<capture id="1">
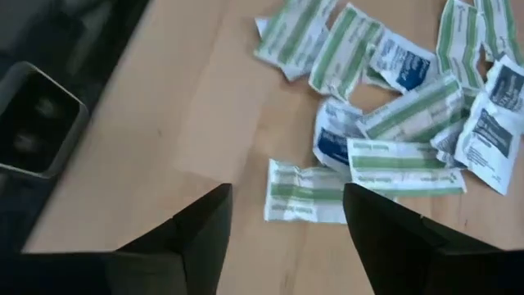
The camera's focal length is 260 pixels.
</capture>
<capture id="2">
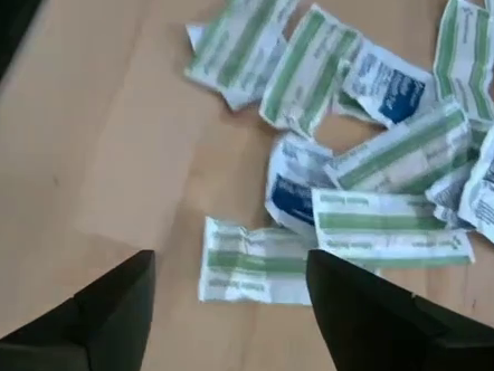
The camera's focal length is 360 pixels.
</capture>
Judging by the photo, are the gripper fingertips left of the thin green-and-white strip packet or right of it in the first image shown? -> left
